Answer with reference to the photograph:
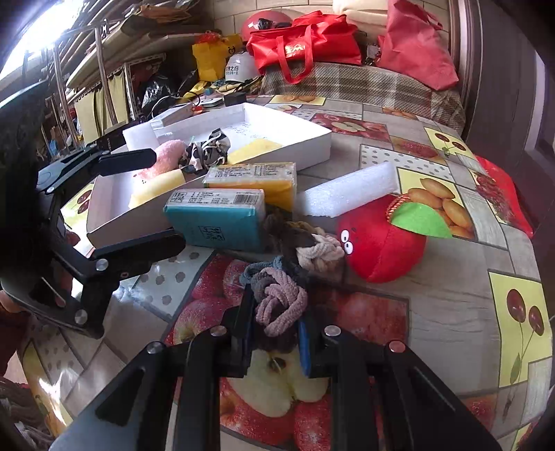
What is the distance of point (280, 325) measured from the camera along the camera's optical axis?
8.7cm

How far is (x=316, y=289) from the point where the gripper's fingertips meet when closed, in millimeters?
32

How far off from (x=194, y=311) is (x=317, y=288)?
89 mm

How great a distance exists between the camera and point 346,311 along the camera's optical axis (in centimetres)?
13.2

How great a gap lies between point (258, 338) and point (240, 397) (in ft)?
0.16

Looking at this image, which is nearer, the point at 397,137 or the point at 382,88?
the point at 397,137

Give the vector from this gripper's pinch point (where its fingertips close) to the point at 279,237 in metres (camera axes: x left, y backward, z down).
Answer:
(-0.002, -0.013, -0.035)

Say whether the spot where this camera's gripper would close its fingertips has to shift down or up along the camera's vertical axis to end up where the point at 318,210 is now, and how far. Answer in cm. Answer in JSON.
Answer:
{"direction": "up", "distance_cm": 5.3}

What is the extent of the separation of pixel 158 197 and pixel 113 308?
0.352 ft

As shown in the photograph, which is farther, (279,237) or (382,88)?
(382,88)

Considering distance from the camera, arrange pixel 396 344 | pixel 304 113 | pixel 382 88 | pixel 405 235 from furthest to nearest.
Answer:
pixel 382 88, pixel 304 113, pixel 405 235, pixel 396 344

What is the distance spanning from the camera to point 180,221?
15.1 cm

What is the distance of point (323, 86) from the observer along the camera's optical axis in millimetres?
596

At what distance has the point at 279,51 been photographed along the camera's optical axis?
52.9cm

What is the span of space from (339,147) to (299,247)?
0.757 ft

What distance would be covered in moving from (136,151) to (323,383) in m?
0.22

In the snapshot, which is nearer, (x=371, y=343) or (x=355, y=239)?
(x=371, y=343)

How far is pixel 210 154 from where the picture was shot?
0.24m

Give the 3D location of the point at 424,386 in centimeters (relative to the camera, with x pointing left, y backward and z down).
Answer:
(-5.0, -4.4, 5.0)

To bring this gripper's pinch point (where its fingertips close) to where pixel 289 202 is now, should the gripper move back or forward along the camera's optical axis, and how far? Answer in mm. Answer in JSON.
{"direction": "forward", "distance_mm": 36}

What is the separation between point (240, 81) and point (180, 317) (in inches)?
37.69

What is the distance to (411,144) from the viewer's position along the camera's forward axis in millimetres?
310

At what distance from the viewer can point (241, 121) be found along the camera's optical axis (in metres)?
0.40

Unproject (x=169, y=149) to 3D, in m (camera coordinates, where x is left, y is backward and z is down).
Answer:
(0.126, -0.219, -0.103)

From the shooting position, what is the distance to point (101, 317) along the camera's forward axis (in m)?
0.07

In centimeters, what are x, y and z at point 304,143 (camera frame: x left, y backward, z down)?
(-3.3, -22.4, -10.4)

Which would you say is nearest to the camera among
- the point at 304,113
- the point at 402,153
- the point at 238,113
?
the point at 402,153
